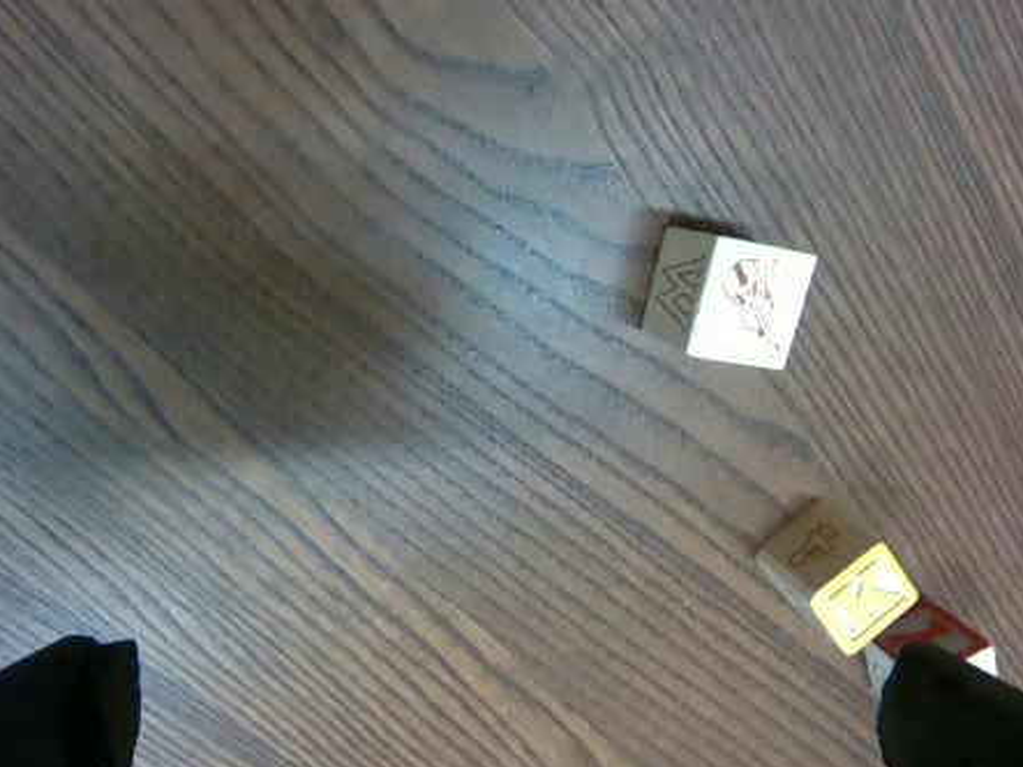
If y grows downward from the top of the photo, does the white cube near (x=726, y=299) have a smaller y than the yellow-faced cube near (x=830, y=564)?
Answer: yes
On a centred gripper, which side is a bumper pad against the yellow-faced cube near (x=830, y=564) least needed, right or left?
Answer: left
